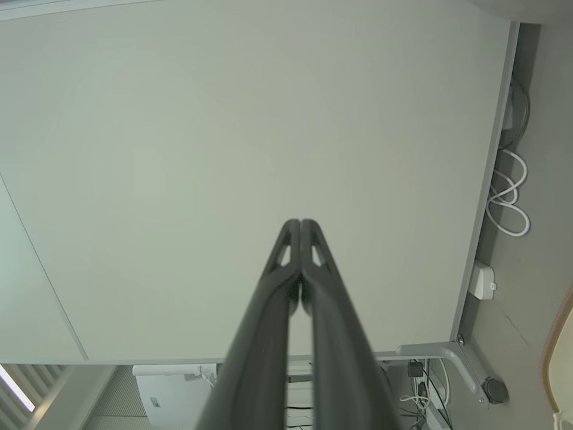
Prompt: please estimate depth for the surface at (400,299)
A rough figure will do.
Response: Approximately 81cm.

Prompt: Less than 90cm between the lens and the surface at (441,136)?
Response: Yes.

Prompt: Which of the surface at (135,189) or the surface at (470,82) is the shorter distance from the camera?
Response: The surface at (470,82).

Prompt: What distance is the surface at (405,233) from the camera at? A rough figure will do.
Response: Approximately 72cm.

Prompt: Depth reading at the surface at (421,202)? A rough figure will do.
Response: Approximately 69cm.

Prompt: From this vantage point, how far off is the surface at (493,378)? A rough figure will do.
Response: Approximately 74cm.

